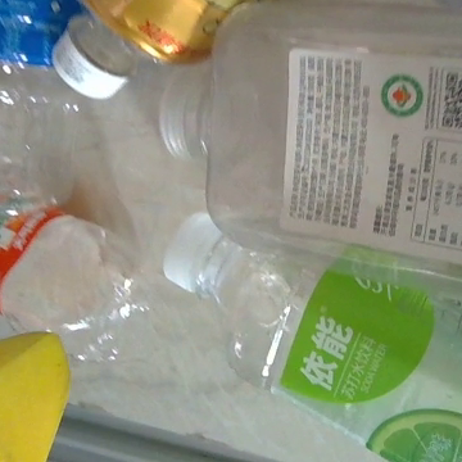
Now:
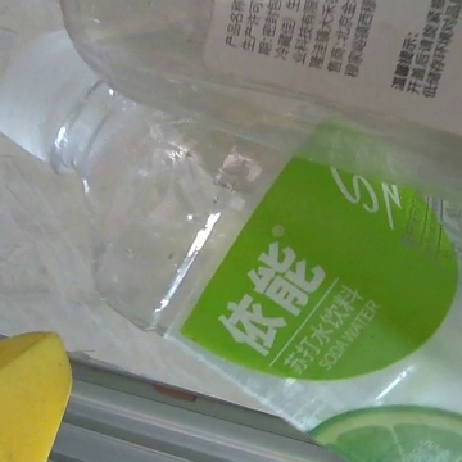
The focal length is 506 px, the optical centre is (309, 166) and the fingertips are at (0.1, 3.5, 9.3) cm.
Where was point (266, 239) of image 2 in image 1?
[317, 314]
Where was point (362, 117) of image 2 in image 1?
[360, 248]
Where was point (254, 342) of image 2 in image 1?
[322, 381]
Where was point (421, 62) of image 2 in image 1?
[386, 218]
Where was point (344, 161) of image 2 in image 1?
[359, 271]
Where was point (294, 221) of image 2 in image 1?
[331, 302]
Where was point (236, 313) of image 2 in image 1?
[309, 364]
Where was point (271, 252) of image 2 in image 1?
[321, 322]
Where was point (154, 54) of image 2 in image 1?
[254, 223]
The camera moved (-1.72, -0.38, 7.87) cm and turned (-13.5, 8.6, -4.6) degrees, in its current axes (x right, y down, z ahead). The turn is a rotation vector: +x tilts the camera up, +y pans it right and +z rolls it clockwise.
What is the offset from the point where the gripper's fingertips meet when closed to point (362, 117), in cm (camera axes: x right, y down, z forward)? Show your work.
In image 1: (360, 248)
Lens distortion: small
Without the rotation = (360, 248) rotated by (13.5, -8.6, 4.6) degrees = (282, 129)
Disparity in x = 282 - 362 = -80 px
Pixels from centre = 282 - 309 = -27 px
Depth = (focal length * move right - pixels from centre * move ahead) / disparity = (506 * (-1.72) - (-27) * 7.87) / (-80) = (-870.32 - (-212.49)) / (-80) = -657.83 / (-80) = 8.2 cm
Right of the camera = (x - centre x) * depth / focal length = (362 - 309) * 8.2 / 506 = 0.9 cm
Down from the camera = (y - centre y) * depth / focal length = (117 - 166) * 8.2 / 506 = -0.8 cm
Offset = (right, down, depth) - fingertips = (0.9, -0.8, 8.2) - (0.1, 3.5, 9.3) = (0.8, -4.3, -1.1) cm
Between the fingers? no
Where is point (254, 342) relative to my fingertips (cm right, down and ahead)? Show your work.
In image 1: (322, 381)
Lens distortion: small
Without the rotation = (322, 381) rotated by (13.5, -8.6, 4.6) degrees = (235, 249)
Disparity in y = 249 - 342 = -93 px
Pixels from centre = 249 - 166 = 83 px
Depth = (focal length * move down - pixels from centre * move ahead) / disparity = (506 * (-0.38) - 83 * 7.87) / (-93) = (-192.28 - 653.21) / (-93) = -845.49 / (-93) = 9.1 cm
Right of the camera = (x - centre x) * depth / focal length = (254 - 309) * 9.1 / 506 = -1.0 cm
Down from the camera = (y - centre y) * depth / focal length = (342 - 166) * 9.1 / 506 = 3.2 cm
Offset = (right, down, depth) - fingertips = (-1.0, 3.2, 9.1) - (0.1, 3.5, 9.3) = (-1.1, -0.3, -0.2) cm
Between the fingers? yes
